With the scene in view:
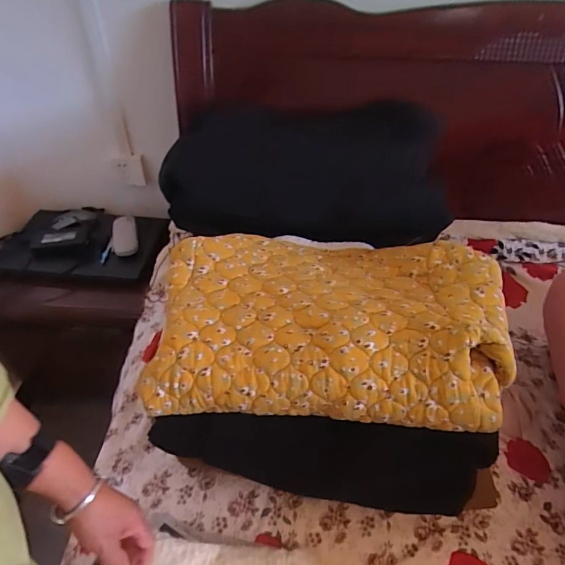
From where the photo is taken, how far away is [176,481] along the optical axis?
0.69m

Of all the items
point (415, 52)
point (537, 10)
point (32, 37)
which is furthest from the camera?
point (32, 37)

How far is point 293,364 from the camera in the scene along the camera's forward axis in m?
0.52

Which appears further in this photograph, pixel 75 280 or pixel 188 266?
pixel 75 280

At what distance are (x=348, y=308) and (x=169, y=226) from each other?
0.76 m

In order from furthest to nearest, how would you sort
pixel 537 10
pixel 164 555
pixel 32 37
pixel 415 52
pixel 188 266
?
pixel 32 37 > pixel 415 52 > pixel 537 10 > pixel 188 266 > pixel 164 555

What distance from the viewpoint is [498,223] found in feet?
3.52

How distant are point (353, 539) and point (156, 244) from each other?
0.86m

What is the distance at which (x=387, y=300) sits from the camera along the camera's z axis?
58.5 cm

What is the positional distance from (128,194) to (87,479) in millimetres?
975

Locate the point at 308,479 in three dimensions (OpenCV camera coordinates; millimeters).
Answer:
(36, 274, 573)

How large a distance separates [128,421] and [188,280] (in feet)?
1.12

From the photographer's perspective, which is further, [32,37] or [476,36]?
[32,37]

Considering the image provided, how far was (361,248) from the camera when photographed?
0.73m

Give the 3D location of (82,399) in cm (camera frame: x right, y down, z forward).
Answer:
(-55.2, 32.2, 113.9)

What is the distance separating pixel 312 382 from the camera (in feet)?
1.69

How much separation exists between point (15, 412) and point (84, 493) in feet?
0.36

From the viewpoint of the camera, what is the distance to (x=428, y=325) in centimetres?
52.8

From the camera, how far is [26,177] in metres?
1.23

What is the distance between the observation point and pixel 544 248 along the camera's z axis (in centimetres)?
104.8

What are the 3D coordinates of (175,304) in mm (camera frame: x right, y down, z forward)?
(-155, 32, 595)

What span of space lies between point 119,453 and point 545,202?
1.14 meters

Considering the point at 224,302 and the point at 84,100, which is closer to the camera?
the point at 224,302
